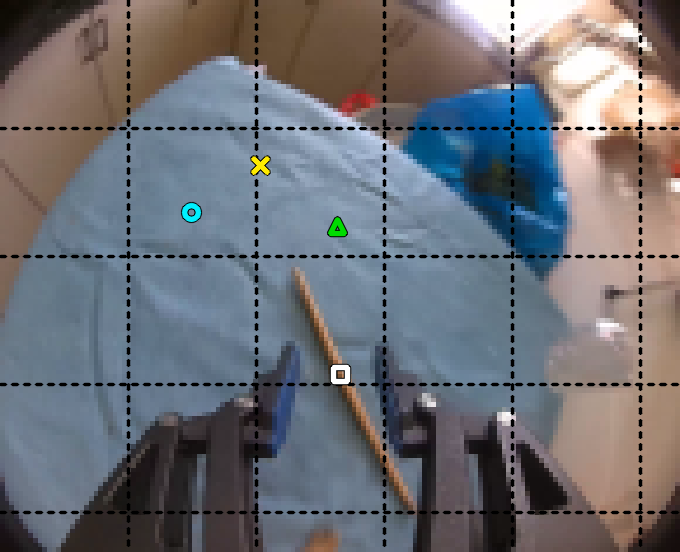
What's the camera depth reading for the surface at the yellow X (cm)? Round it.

18 cm

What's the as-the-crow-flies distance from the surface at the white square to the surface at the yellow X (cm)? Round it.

16 cm

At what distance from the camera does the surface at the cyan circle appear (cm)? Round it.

15 cm

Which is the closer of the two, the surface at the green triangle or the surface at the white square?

the surface at the white square

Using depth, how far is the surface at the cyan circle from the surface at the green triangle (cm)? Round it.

10 cm

